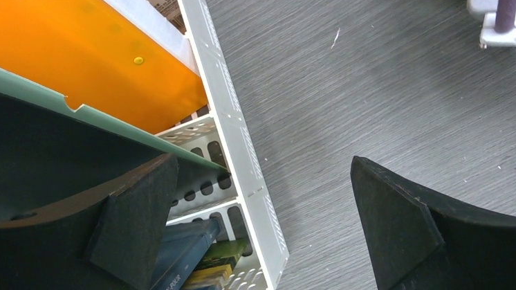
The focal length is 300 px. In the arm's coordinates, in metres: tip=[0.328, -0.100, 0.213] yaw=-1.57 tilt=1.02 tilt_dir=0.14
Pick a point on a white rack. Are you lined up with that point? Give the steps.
White rack: pixel (234, 146)
Going straight down, the gripper lands at: (302, 162)
Offset right in the picture ≈ -0.058 m
Offset up in the picture ≈ 0.015 m
Picture right, in the arm's axes = (cos(yaw), sin(yaw)) = (cos(-1.57), sin(-1.57)) = (0.001, -1.000)
Picture up, in the arm's axes = (-sin(yaw), cos(yaw)) = (1.000, 0.001)
Move = offset right * picture right + offset up * picture up = -0.058 * (0.001, -1.000) + 0.015 * (1.000, 0.001) = (0.015, 0.058) m
Target = tip + move = (0.328, -0.100) + (0.015, 0.058) = (0.343, -0.042) m
Distance to move = sqrt(0.015^2 + 0.058^2) = 0.060 m
Lined up (within 0.02 m)? 0.060 >= 0.02, so no
